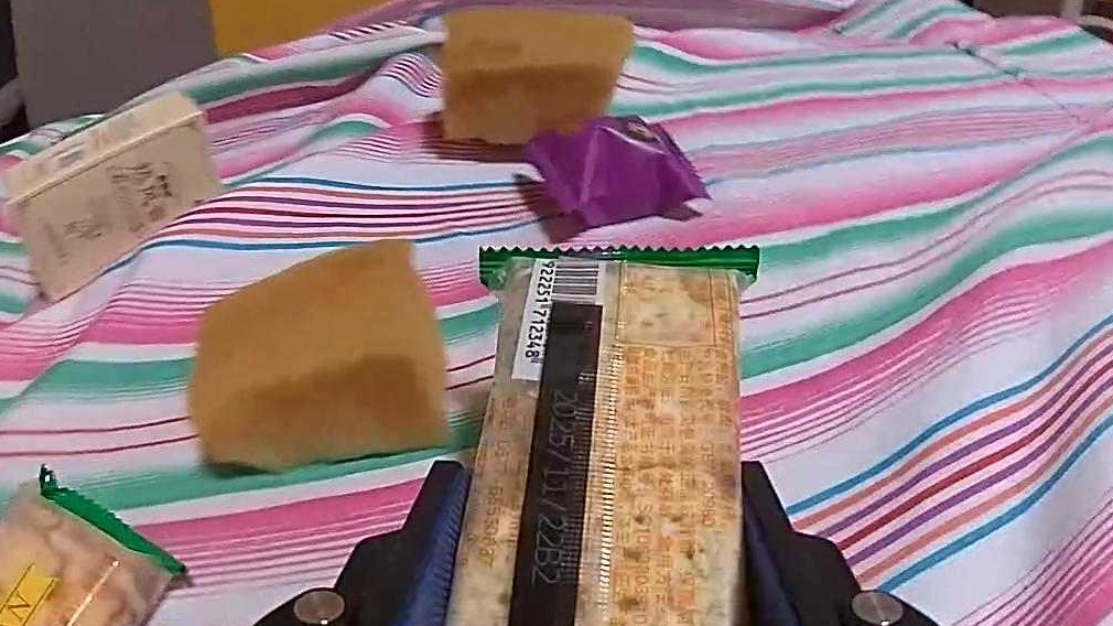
I need the width of the purple snack packet at pixel (606, 171). I need it in centimeters.
Approx. 5.3 cm
For my depth test, please say which of the purple snack packet at pixel (606, 171) and the brown sponge at pixel (319, 360) is the farther object.
The purple snack packet
